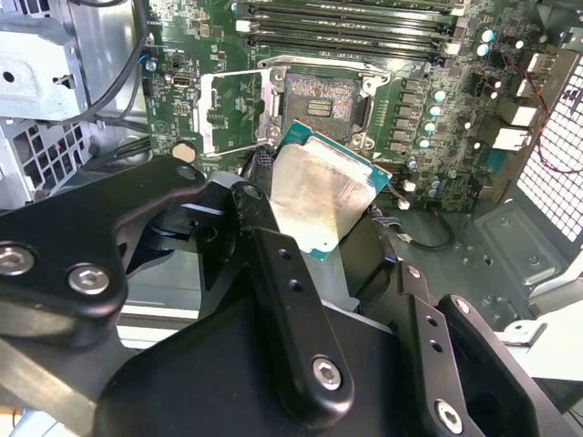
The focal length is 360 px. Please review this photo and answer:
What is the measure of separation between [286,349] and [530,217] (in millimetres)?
275

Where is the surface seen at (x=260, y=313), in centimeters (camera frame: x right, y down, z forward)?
(-0.6, 2.0, 7.5)

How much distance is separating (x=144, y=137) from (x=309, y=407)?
319mm

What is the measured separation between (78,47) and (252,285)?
0.30 meters

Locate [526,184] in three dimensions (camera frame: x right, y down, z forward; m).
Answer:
(0.184, -0.025, 0.277)

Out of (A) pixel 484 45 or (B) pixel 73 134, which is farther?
(B) pixel 73 134

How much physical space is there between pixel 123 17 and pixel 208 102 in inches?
4.04

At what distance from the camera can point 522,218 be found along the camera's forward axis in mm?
270

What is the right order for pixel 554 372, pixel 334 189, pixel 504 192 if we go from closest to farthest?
pixel 334 189 < pixel 554 372 < pixel 504 192

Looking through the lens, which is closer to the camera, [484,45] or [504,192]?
[484,45]

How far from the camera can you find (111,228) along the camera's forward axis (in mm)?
73

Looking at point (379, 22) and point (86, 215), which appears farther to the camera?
point (379, 22)

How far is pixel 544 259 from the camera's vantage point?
0.24m

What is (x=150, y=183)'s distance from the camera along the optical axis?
0.09 meters

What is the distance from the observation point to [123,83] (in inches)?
9.62

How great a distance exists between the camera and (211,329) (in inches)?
2.68

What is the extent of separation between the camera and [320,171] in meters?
0.14

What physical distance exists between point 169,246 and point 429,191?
0.925ft

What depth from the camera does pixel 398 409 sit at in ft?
0.23

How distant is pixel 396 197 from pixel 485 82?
0.12 meters

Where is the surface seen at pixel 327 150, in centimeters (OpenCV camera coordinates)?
(1.4, -2.5, 13.5)

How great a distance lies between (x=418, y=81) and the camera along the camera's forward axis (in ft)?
0.91

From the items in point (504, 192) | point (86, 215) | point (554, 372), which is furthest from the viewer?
point (504, 192)
